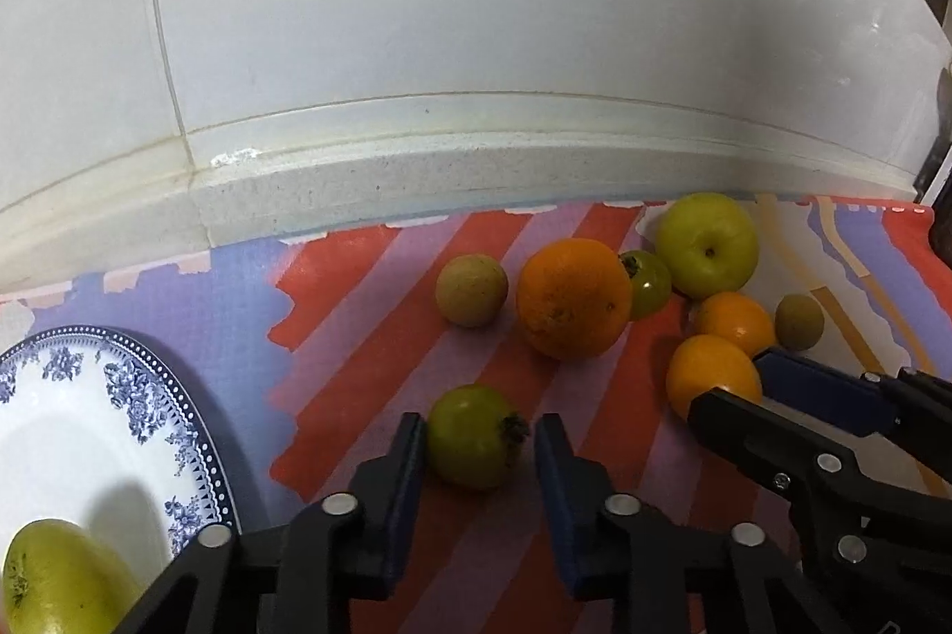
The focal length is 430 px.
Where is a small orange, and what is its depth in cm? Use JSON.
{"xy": [575, 286], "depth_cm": 12.7}
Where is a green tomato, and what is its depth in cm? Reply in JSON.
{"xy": [652, 286], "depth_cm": 15.3}
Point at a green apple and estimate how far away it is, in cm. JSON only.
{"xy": [706, 239], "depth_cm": 15.2}
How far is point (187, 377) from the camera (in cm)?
12.8
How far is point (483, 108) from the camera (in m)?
0.166
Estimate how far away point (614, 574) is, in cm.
6.5
